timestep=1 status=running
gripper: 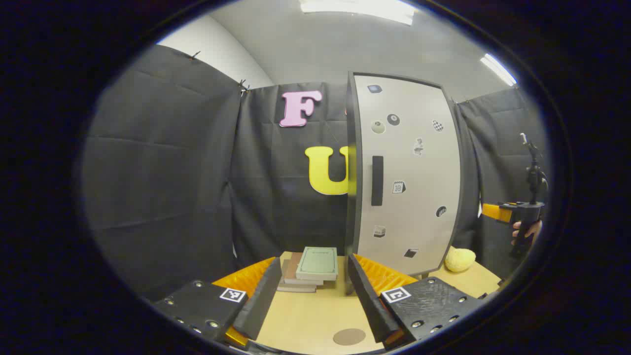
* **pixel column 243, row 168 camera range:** 98.9 cm
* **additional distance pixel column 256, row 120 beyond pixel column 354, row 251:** 58.4 cm
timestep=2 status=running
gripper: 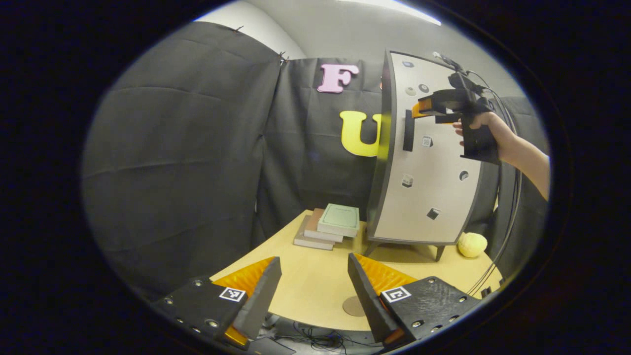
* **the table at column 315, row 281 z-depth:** 42.9 cm
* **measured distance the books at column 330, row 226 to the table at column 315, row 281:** 28.1 cm
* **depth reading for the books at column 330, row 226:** 64.8 cm
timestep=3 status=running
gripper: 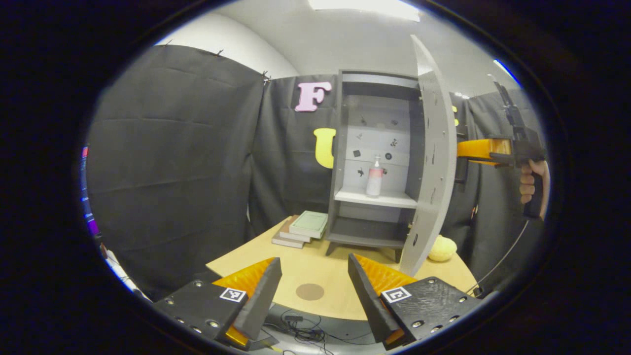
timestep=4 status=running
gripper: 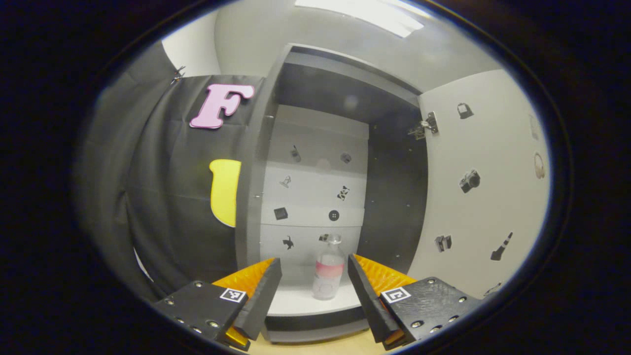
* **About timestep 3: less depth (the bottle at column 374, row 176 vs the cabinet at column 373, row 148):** the bottle
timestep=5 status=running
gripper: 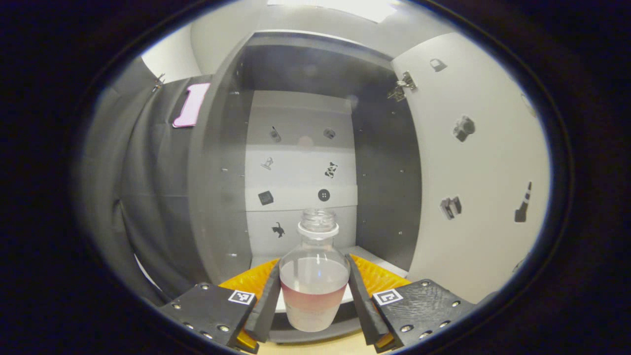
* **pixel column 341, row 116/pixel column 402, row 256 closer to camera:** pixel column 402, row 256
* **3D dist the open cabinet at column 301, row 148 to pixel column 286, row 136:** 6.8 cm
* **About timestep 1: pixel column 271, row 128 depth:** 102.6 cm
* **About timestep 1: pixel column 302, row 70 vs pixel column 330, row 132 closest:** pixel column 330, row 132
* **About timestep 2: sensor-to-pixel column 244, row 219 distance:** 95.5 cm
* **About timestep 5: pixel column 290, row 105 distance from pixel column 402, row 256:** 64.1 cm
